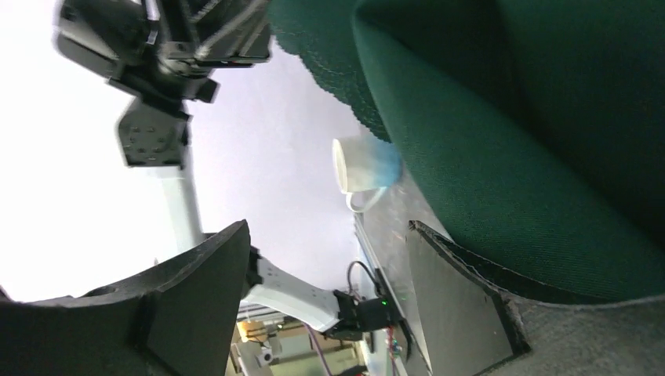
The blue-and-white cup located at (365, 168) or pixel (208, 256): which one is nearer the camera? Pixel (208, 256).
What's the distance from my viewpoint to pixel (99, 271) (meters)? 0.888 m.
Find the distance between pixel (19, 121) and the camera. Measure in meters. 0.686 m.
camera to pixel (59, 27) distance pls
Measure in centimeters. 27.6 cm.
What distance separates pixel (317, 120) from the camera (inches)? 31.7 in.
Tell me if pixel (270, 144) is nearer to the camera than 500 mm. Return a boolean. False
